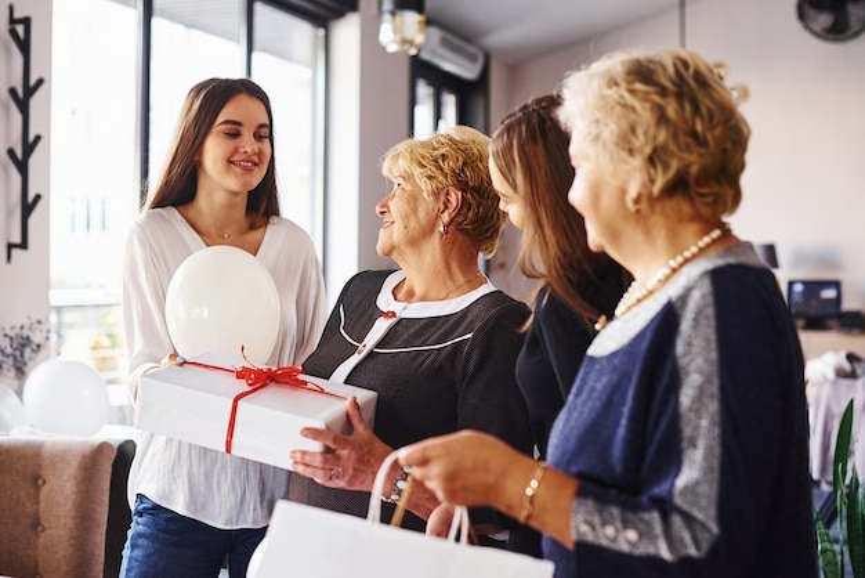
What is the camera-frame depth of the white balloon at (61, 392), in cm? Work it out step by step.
Edge pixels: (22, 398), (109, 398)
Physical span across the line of sight ≈ 28.3 cm
Apparent span = 109 − 22 = 87 px
Focal length ≈ 890 px
Depth = focal length × physical span / apparent span = 890 × 28.3 / 87 = 289.5 cm
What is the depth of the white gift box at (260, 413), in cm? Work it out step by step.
Edge pixels: (147, 370), (370, 424)
Physical span across the line of sight ≈ 35.3 cm
Apparent span = √((370 − 147)² + (424 − 370)²) = 229 px
Depth = focal length × physical span / apparent span = 890 × 35.3 / 229 = 137.2 cm
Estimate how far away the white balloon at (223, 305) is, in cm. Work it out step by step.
Edge pixels: (223, 245), (223, 358)
Physical span across the line of sight ≈ 21.2 cm
Apparent span = 358 − 245 = 113 px
Depth = focal length × physical span / apparent span = 890 × 21.2 / 113 = 167.0 cm
